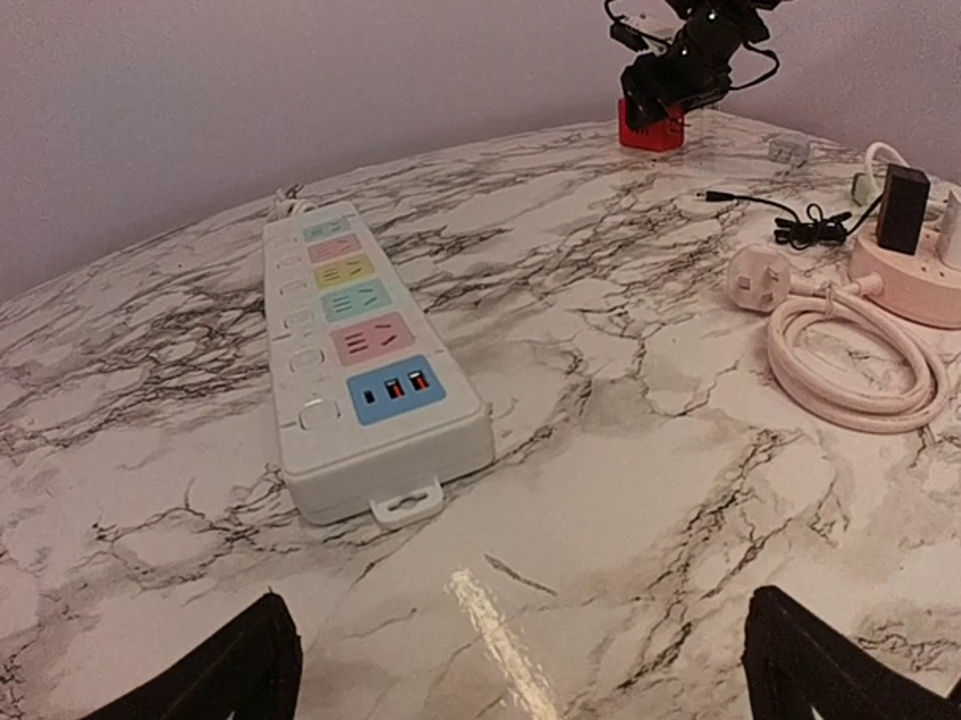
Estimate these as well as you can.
(1) From the viewpoint of someone facing the lens, which side is the black adapter on when compared to the white power strip, left or right?
Solution: left
(2) If the black adapter shifted slightly left in the frame, would the horizontal distance between the black adapter and the white power strip shrink?
Solution: yes
